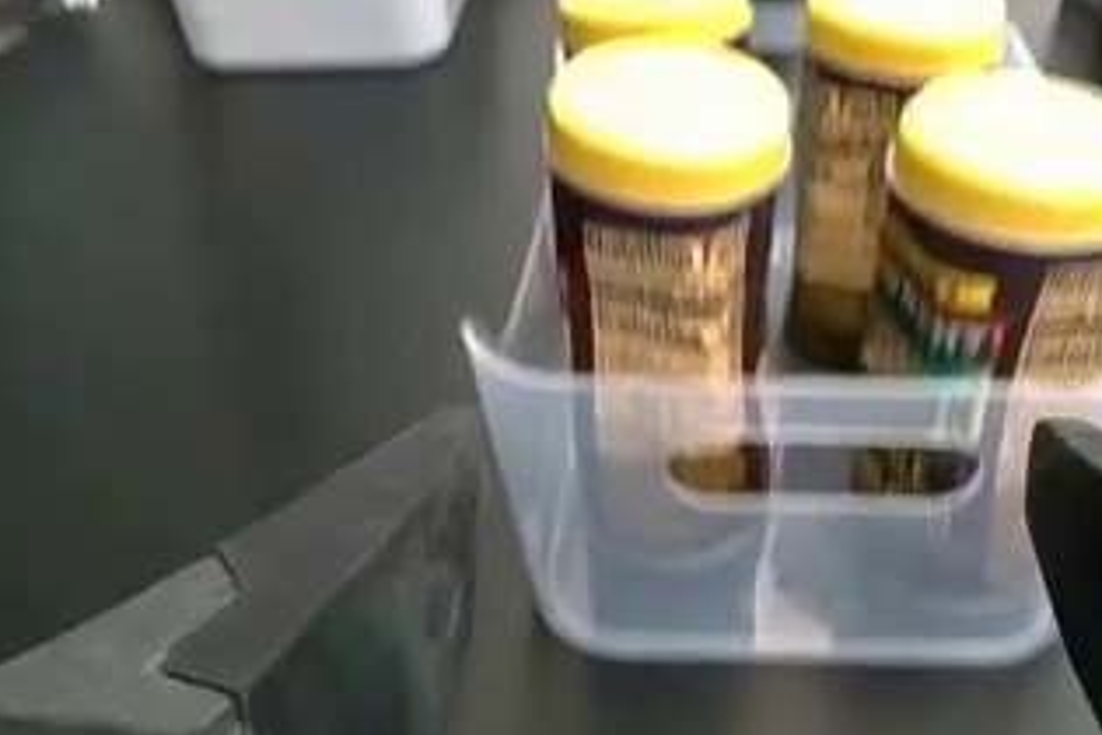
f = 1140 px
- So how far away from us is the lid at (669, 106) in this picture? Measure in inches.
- Its depth is about 9.1 in.
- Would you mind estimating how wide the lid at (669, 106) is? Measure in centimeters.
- Maybe 4.9 cm.
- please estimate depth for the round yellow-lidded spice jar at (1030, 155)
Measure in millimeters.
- It's about 219 mm away.
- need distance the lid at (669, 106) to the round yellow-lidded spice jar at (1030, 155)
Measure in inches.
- 2.8 in
